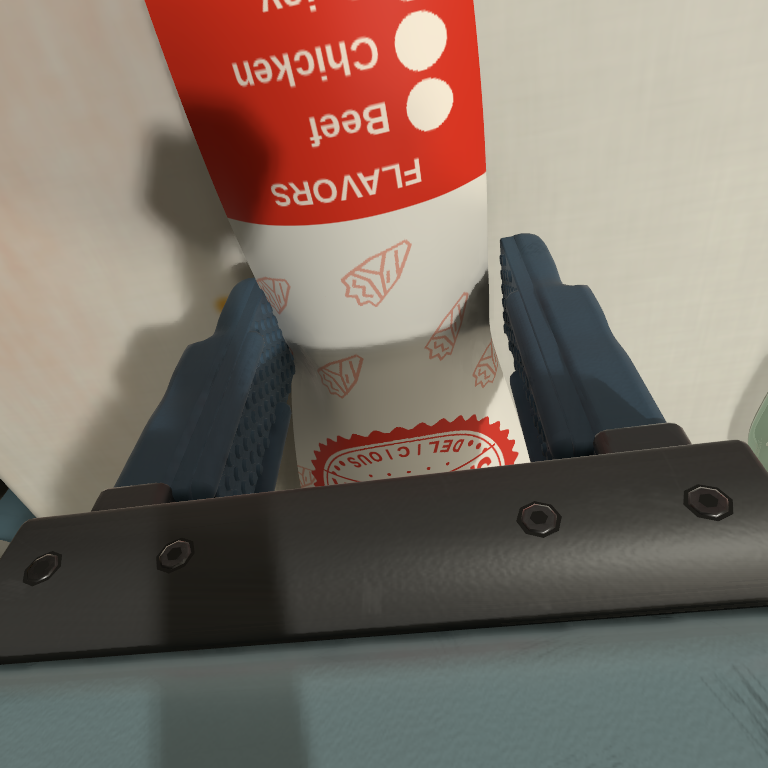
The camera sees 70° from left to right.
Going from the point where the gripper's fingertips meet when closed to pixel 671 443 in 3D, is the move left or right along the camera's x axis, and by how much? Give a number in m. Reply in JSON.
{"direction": "right", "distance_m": 0.038}

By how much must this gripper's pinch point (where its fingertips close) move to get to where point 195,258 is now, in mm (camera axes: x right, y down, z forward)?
(-68, -21, 40)

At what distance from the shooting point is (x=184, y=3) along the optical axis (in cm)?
9.3

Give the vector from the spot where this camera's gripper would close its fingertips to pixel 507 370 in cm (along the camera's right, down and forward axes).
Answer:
(4.8, 1.7, 6.9)

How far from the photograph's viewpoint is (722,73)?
0.153 meters

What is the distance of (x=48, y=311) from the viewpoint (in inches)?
8.14

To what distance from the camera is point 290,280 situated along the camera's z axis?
126mm

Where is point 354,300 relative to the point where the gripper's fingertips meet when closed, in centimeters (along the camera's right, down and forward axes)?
(-0.8, 0.4, -2.9)

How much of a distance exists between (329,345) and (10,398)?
0.180 meters

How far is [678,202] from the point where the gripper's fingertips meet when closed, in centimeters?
10.3

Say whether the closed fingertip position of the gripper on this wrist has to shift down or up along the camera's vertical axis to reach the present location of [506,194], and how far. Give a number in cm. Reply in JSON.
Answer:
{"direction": "up", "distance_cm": 3.8}

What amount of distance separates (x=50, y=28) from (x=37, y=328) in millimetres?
107

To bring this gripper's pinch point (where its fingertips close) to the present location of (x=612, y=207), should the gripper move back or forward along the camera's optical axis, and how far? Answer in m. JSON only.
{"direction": "forward", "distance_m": 0.026}

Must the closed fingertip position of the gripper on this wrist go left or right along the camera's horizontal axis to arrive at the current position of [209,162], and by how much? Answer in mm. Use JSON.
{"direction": "left", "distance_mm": 39}

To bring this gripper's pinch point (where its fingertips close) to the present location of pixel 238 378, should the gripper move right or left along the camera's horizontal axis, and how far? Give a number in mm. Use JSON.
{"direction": "left", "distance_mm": 32}

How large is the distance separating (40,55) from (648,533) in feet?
0.625

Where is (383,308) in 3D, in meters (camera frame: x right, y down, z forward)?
(0.000, -0.017, 0.124)

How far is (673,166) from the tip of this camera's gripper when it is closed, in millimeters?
100

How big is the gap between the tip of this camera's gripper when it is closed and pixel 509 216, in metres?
0.059

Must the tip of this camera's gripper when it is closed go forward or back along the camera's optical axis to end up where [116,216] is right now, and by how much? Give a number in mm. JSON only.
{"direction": "forward", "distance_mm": 31}
